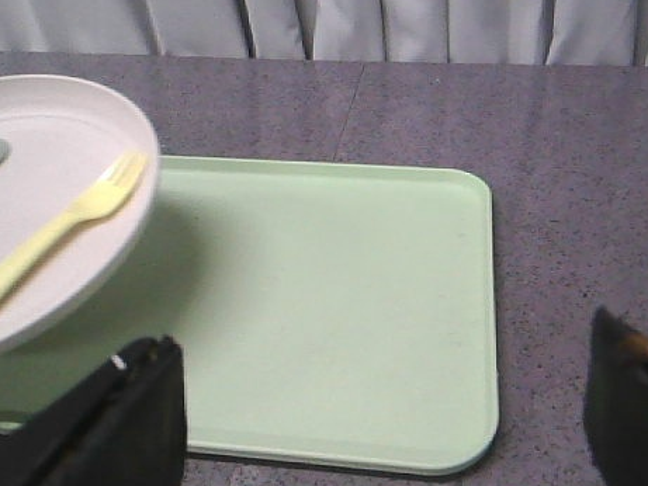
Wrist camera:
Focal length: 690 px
Input: Has the spot at (418, 337) got more than 30 centimetres of space between it and the camera? Reply YES or NO.
Output: YES
Input: Has the spot at (494, 170) got more than 40 centimetres of space between it and the camera? Reply YES or NO.
Output: YES
Input: Has the spot at (368, 49) got more than 100 centimetres of space between it and the camera? Reply YES or NO.
Output: NO
Input: Has the spot at (398, 222) got more than 100 centimetres of space between it and the camera? Reply YES or NO.
Output: NO
